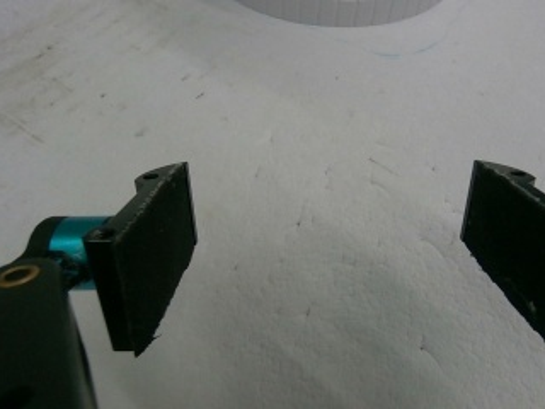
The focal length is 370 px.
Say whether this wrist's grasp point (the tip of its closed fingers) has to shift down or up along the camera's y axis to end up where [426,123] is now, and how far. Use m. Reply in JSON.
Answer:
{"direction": "up", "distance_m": 0.043}

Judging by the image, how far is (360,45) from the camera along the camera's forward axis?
19.1 cm

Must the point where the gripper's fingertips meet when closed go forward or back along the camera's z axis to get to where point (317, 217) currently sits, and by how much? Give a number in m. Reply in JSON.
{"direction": "forward", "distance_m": 0.026}

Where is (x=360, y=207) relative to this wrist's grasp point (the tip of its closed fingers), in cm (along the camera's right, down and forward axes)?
(1.7, -0.5, 2.8)

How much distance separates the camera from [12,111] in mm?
170

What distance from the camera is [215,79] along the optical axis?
17.9cm

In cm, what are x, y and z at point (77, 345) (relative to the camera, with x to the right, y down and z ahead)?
(-2.8, 2.0, 5.4)

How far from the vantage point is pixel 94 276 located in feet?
0.24

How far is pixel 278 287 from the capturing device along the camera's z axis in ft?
0.41

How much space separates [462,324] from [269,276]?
65 millimetres

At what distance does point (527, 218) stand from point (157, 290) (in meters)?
0.09

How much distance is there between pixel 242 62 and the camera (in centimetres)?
18.5

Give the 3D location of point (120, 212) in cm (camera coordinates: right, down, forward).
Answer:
(-3.3, 0.2, 8.3)

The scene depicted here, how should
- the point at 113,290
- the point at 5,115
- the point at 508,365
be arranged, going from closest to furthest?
the point at 113,290 < the point at 508,365 < the point at 5,115

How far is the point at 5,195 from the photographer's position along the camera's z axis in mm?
147

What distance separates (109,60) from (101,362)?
142 millimetres

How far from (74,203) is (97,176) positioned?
14 millimetres

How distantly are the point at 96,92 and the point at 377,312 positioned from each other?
15.5 cm

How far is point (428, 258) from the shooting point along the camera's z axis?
12.8 centimetres

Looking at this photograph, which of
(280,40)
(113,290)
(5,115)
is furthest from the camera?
(280,40)

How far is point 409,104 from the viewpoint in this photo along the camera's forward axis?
0.550ft

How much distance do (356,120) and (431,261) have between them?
0.07 meters

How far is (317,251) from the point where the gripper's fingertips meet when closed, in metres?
0.02

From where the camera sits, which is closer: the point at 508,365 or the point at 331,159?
the point at 508,365

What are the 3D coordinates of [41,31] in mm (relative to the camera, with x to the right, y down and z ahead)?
(-120, -91, 201)

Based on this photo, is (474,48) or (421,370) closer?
(421,370)

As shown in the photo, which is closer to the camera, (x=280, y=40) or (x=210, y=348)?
(x=210, y=348)
